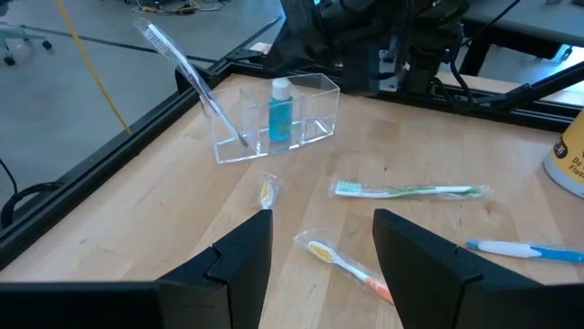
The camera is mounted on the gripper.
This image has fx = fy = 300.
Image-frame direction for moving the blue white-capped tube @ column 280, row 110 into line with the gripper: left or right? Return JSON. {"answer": "right"}
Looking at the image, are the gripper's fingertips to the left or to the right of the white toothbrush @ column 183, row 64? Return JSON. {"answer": "right"}
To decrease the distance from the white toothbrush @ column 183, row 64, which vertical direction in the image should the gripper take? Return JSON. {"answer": "up"}
